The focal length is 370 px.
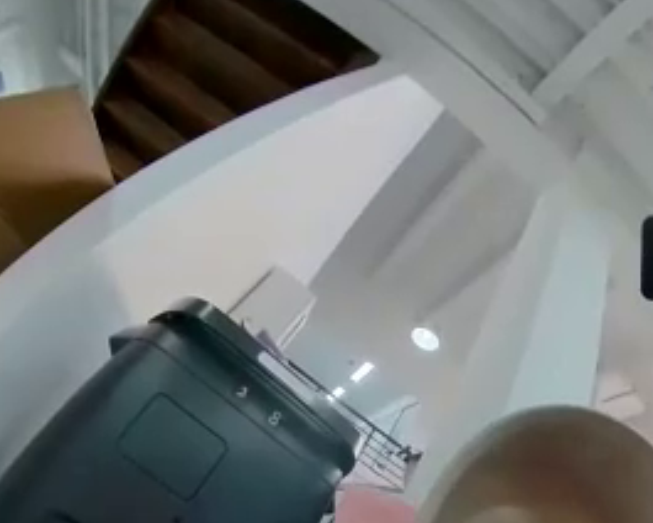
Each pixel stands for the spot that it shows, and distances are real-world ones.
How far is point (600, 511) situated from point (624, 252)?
1.944 m

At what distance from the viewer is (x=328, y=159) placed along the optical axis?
1.632 meters

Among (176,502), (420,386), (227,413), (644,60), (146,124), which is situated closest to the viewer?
(176,502)

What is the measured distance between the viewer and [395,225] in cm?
424.3

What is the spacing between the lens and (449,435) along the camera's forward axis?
0.660 meters

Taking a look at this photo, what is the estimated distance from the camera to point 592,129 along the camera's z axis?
145.2 cm

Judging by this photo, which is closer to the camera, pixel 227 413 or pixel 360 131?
pixel 227 413

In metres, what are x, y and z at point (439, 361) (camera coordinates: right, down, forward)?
(1.683, 1.463, 5.279)

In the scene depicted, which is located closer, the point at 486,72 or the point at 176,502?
the point at 176,502

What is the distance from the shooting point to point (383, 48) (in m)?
1.612

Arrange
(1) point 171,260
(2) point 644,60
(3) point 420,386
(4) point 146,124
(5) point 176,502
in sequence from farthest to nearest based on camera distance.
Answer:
(3) point 420,386
(4) point 146,124
(2) point 644,60
(1) point 171,260
(5) point 176,502

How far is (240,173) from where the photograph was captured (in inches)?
41.81

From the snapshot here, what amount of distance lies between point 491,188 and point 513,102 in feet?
6.958

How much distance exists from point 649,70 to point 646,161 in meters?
0.406

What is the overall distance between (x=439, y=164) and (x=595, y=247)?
2.717m

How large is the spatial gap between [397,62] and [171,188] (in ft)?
3.963

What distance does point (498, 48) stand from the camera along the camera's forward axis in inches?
60.54

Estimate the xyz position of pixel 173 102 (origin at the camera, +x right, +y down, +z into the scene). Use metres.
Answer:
(-0.848, -0.895, 2.105)

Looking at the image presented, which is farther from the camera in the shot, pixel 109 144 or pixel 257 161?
pixel 109 144

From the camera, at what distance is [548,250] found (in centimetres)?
91.2

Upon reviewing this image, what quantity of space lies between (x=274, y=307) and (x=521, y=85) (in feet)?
5.031

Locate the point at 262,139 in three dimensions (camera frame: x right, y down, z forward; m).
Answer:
(-0.172, -0.324, 1.032)

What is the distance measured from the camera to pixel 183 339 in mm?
686
